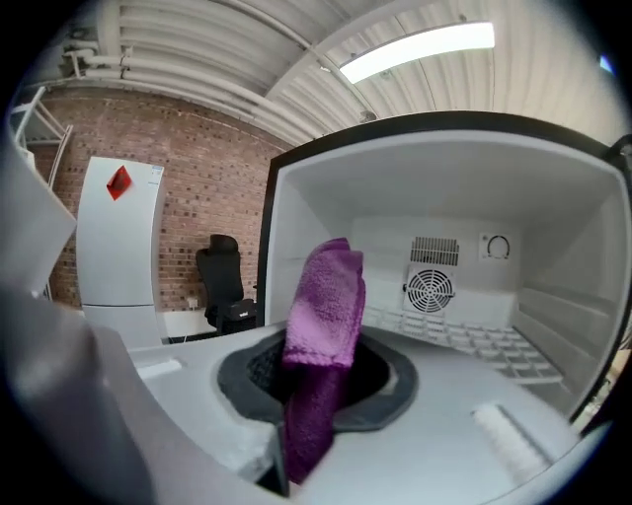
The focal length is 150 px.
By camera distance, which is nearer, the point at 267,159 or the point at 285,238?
the point at 285,238

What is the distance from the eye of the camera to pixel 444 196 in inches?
5.25

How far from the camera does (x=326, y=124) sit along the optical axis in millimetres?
1671

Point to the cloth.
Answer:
(325, 325)

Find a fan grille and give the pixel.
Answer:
[430,287]

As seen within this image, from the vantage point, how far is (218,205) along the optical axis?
49.88 inches

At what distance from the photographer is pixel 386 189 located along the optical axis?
154mm

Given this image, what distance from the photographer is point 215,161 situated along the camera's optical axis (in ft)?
3.83

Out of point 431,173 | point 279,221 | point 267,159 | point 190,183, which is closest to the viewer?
point 431,173

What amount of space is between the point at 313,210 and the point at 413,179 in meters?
0.13

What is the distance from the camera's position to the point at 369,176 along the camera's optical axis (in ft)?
0.44

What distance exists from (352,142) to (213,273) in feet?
4.42

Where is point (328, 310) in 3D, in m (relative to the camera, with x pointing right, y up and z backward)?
(0.006, -0.035, -0.083)

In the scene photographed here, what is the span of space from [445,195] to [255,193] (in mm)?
1722

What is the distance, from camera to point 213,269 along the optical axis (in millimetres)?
1083

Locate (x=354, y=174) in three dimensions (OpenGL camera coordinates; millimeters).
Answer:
(35, 74, -134)

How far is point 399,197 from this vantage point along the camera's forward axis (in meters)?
0.17

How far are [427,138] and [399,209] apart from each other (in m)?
0.14

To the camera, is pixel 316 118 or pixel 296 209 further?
pixel 316 118
